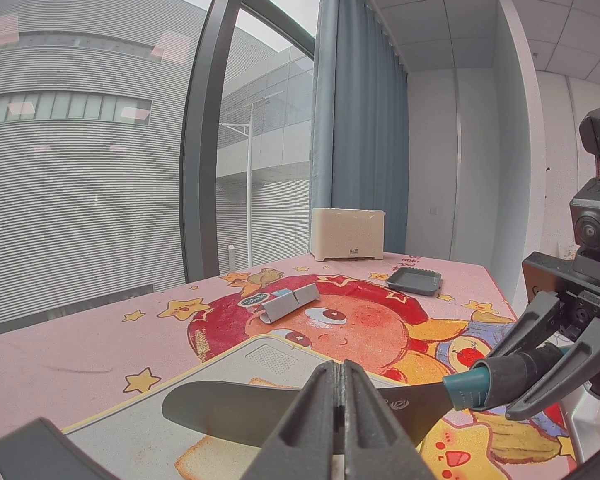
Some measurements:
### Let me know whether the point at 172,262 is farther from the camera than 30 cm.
Yes

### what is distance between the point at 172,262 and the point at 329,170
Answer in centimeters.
My estimate is 82.1 cm.

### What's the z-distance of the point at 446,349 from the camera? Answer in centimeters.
The depth is 19.7 cm.

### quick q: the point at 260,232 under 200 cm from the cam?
Yes

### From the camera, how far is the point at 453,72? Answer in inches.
Maybe 72.4 in.

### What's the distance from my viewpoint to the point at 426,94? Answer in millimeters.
Estimated at 2094 mm.

